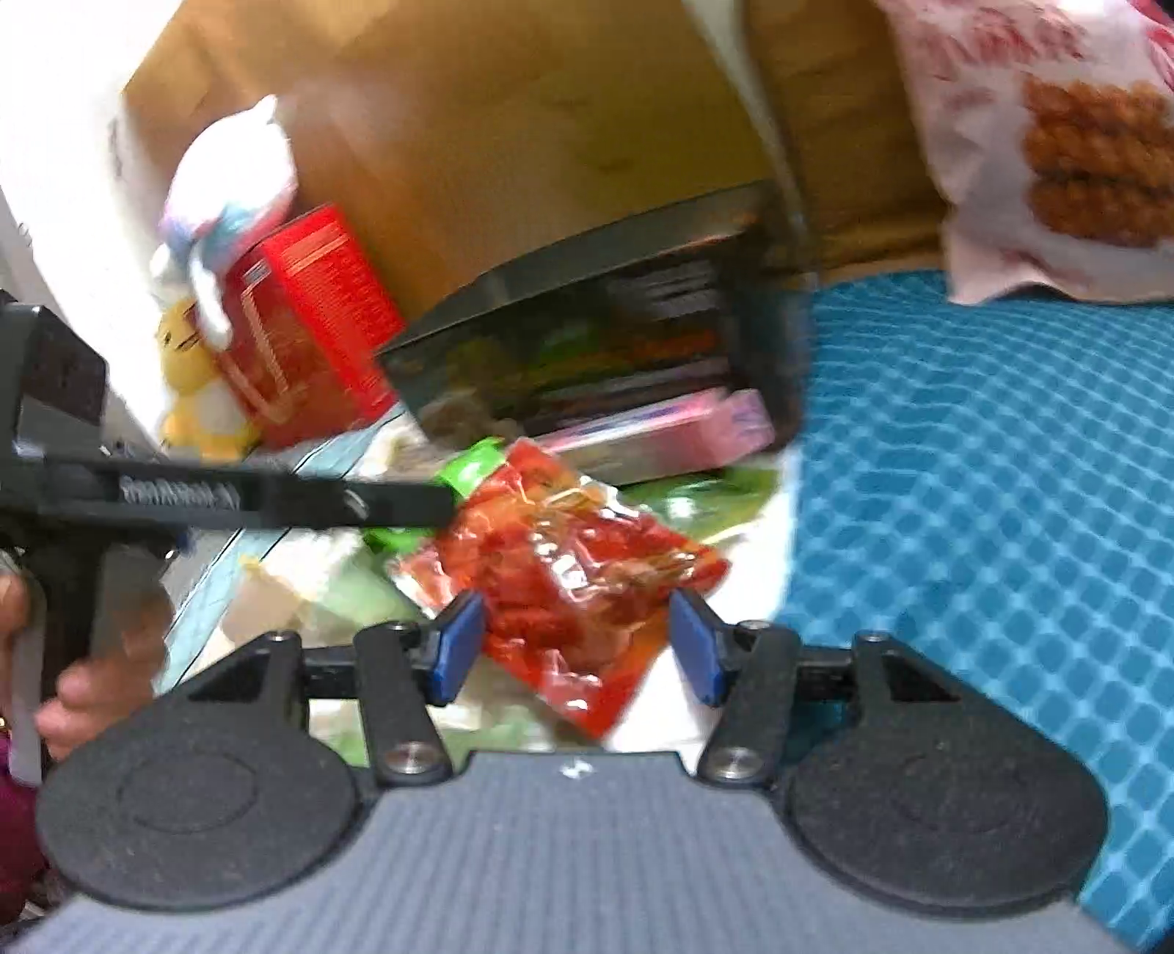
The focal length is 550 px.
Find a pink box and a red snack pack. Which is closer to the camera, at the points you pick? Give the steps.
Pink box: pixel (661, 434), depth ≈ 19.4 cm
Red snack pack: pixel (573, 573), depth ≈ 14.1 cm
Comparison: 14.1 < 19.4
Answer: red snack pack
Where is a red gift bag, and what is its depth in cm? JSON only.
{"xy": [309, 323], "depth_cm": 41.5}
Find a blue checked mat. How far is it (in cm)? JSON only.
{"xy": [991, 514], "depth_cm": 12.3}
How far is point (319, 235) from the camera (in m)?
0.42
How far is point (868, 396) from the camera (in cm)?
18.8
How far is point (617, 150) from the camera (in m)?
0.33
